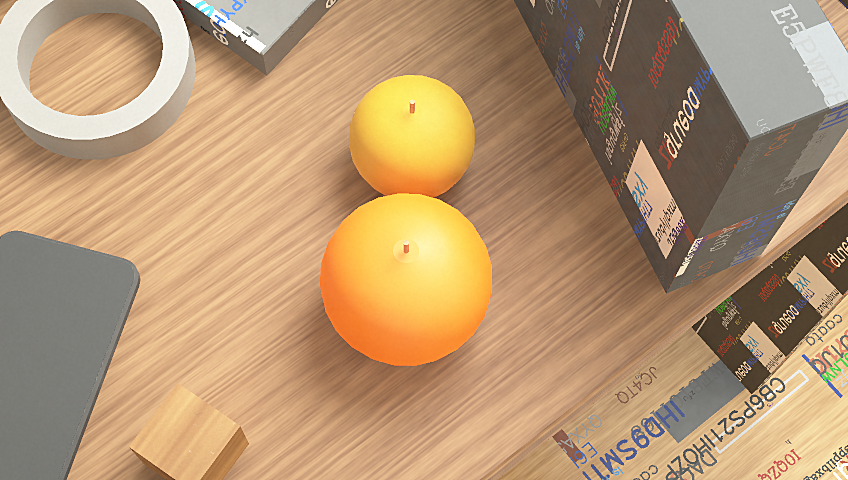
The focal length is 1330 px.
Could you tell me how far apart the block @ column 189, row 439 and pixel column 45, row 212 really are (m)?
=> From the block @ column 189, row 439 to pixel column 45, row 212 it is 0.159 m.
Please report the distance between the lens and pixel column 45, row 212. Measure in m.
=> In this image, the depth of pixel column 45, row 212 is roughly 0.687 m.
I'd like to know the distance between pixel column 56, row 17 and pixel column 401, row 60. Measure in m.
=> The estimated distance from pixel column 401, row 60 to pixel column 56, row 17 is 0.188 m.
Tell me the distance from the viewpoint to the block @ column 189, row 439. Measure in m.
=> From the viewpoint of this photo, the block @ column 189, row 439 is 0.607 m away.
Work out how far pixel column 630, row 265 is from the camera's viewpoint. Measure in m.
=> Looking through the camera, pixel column 630, row 265 is about 0.680 m away.
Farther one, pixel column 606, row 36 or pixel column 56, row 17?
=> Between pixel column 606, row 36 and pixel column 56, row 17, the greater distance from the camera belongs to pixel column 56, row 17.
